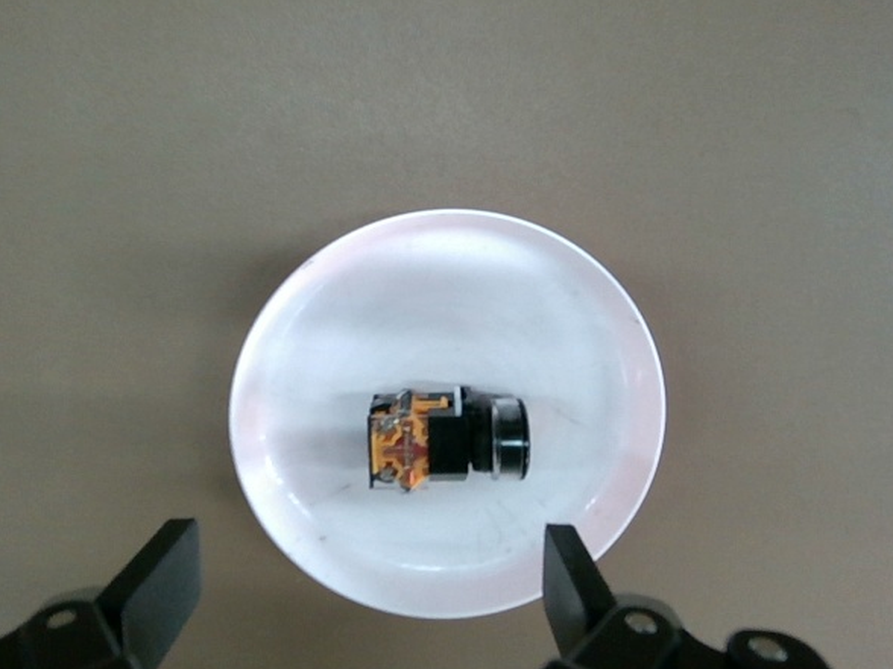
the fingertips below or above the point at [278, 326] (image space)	below
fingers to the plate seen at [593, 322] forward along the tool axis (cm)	9.8
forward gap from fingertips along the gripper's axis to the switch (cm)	7.7
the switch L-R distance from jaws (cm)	2.3 to the right
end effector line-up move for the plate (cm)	8.9 to the right; 4.9 up
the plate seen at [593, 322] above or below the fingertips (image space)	above
